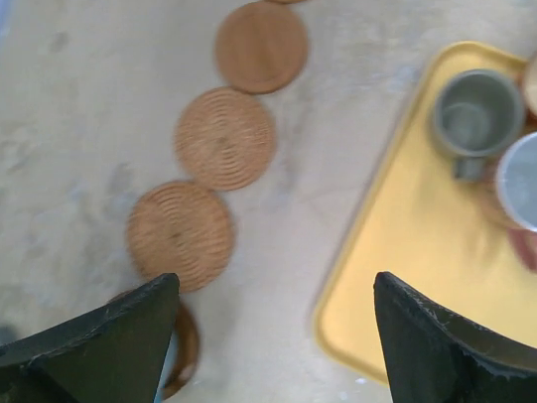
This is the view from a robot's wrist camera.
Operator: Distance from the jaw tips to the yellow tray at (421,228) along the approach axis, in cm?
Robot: 14.2 cm forward.
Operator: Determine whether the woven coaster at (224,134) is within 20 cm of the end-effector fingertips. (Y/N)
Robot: N
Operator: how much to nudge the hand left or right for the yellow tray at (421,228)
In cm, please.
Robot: That's 12.1 cm to the right.
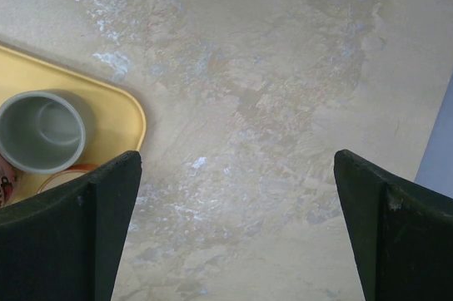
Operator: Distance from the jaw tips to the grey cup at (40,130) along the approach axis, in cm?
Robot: 9.5 cm forward.
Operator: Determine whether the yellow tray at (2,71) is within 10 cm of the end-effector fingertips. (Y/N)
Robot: N
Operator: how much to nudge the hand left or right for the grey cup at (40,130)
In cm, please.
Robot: That's 17.7 cm to the left.
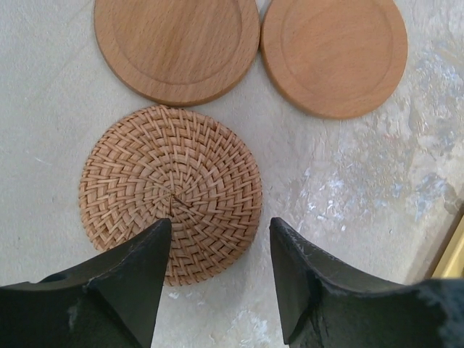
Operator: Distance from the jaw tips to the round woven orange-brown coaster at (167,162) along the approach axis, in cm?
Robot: 2.8 cm forward.
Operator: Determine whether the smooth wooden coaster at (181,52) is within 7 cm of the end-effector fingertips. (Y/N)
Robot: N
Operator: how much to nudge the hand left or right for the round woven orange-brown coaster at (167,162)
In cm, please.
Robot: That's 2.9 cm to the left.
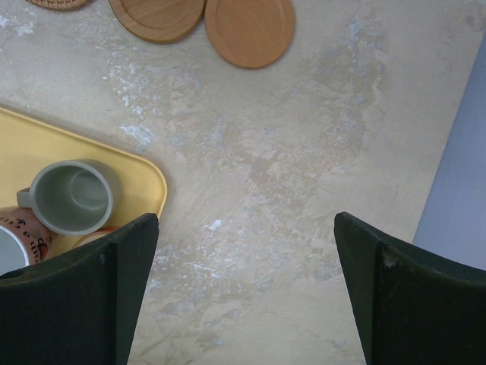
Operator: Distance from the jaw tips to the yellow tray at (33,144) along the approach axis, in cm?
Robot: 13.2 cm forward.
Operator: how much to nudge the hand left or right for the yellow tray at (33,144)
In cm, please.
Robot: That's 20.9 cm to the left.
